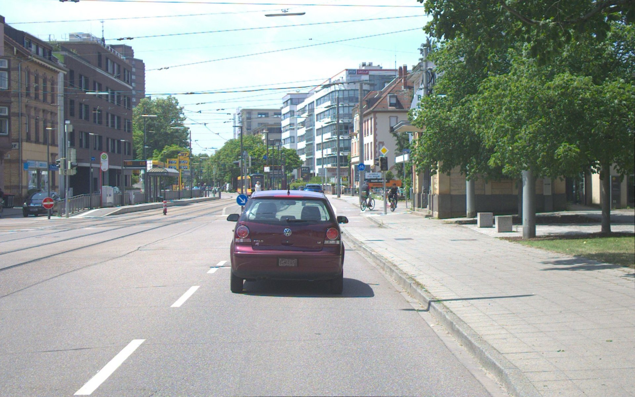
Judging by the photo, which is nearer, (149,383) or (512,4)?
(149,383)

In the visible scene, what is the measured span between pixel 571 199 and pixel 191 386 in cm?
4182

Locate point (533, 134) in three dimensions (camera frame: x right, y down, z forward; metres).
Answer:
(5.49, -1.50, 28.43)

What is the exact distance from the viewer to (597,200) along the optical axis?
51883 millimetres

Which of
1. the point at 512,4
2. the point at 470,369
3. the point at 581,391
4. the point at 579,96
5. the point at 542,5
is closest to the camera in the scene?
the point at 581,391

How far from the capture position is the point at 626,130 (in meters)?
29.0

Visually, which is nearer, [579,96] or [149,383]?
[149,383]

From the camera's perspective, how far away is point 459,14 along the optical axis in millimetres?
19448

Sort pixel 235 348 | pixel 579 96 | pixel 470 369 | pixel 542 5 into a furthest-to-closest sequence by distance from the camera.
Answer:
pixel 579 96
pixel 542 5
pixel 235 348
pixel 470 369

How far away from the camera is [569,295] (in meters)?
14.1

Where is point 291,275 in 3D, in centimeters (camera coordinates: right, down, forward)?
(-32, 108, 1519)

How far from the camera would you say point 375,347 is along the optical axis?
10880 millimetres

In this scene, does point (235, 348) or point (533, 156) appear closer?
point (235, 348)

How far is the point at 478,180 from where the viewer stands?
4087 centimetres

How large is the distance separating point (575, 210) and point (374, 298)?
3426 centimetres

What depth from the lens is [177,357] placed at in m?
10.2

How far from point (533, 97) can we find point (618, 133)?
2.27 metres

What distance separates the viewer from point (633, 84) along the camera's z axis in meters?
27.8

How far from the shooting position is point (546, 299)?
1388 cm

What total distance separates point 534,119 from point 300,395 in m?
21.8

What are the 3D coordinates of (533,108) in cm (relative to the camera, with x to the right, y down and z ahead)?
(569, -222, 2952)

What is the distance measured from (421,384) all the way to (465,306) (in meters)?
4.84

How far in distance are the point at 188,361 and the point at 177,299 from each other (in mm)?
5576
